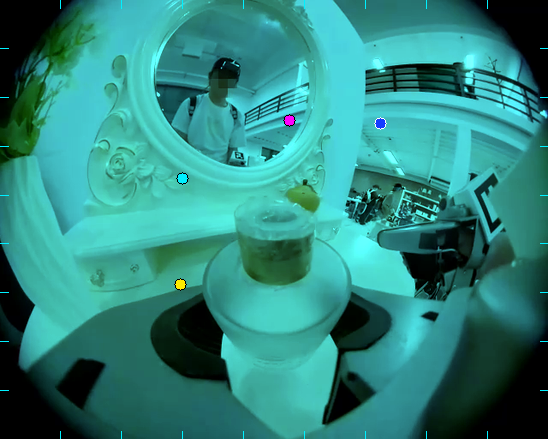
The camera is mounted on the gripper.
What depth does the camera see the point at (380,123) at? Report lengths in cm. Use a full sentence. Looking through the camera, the point at (380,123) is about 187.4 cm away.
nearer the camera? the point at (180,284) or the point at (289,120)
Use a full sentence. Of the two, the point at (180,284) and the point at (289,120), the one nearest the camera is the point at (180,284).
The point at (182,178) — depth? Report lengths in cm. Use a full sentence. The point at (182,178) appears at a camera distance of 22.5 cm.
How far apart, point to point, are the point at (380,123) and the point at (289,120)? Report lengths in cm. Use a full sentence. distance from the point at (380,123) to the point at (289,120) is roughly 242.7 cm
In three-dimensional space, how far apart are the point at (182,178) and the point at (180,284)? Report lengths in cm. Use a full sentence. As the crow flies, the point at (182,178) to the point at (180,284) is 20.1 cm.
